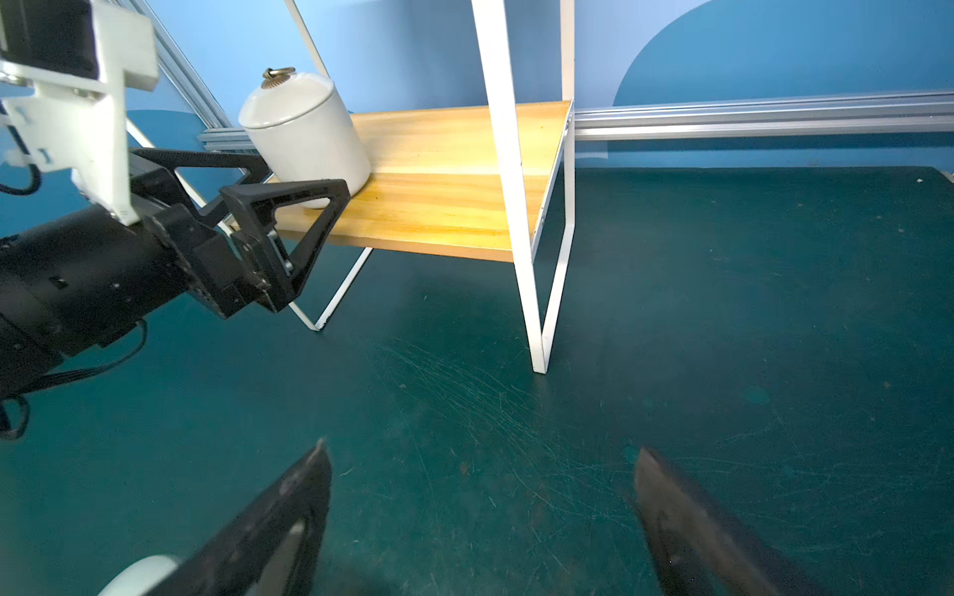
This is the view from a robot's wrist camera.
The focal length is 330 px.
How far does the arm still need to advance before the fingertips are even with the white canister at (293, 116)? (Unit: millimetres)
That'd be 208 millimetres.
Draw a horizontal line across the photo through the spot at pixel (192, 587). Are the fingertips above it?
Yes.
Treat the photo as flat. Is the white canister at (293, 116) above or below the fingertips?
In the photo, the white canister at (293, 116) is above the fingertips.
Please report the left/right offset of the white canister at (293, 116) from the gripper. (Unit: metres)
Probably 0.138 metres to the left.
